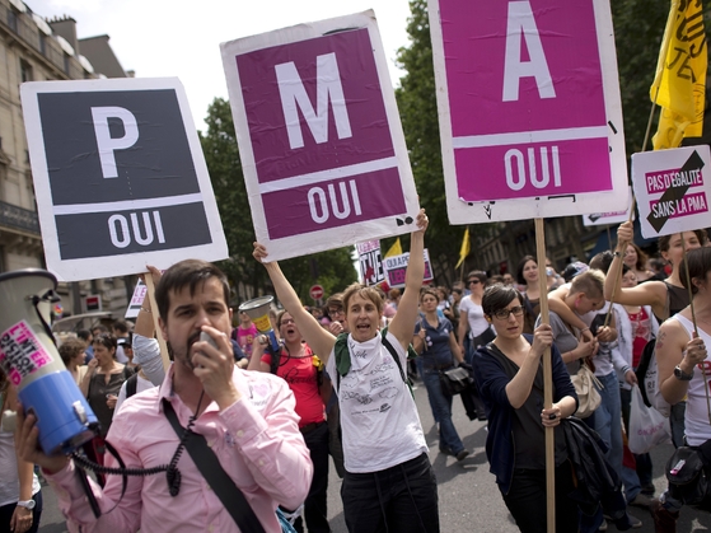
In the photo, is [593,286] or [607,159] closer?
[607,159]

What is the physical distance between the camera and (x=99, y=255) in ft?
9.69

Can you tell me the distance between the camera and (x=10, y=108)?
2764cm

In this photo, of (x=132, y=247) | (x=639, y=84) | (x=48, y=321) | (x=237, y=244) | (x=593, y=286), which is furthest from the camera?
(x=237, y=244)

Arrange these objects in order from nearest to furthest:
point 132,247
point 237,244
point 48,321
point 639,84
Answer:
1. point 48,321
2. point 132,247
3. point 639,84
4. point 237,244

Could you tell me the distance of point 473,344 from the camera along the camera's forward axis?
8.45 metres

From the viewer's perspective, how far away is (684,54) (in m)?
3.69

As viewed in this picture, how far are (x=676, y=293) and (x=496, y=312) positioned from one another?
1824 millimetres

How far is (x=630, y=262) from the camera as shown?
21.2ft

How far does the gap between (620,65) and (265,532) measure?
70.8 ft

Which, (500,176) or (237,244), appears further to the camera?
(237,244)

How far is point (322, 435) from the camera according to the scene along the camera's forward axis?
4.85 metres

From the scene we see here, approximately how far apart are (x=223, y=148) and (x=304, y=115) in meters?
35.2

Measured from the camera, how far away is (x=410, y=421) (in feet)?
11.2

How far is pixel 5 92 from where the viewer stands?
1077 inches

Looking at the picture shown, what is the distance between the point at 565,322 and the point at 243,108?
10.1ft

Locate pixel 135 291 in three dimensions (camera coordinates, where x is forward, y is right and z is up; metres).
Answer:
(6.89, -2.66, -0.31)

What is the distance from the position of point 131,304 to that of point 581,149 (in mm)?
5920

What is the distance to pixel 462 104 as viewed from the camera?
3.19 m

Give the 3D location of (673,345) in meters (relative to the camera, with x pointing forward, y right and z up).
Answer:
(3.35, 1.85, -0.46)

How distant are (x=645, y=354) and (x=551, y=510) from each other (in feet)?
5.08

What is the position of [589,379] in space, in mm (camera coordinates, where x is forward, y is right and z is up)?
(4291, 1747, -845)

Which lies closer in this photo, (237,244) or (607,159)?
(607,159)
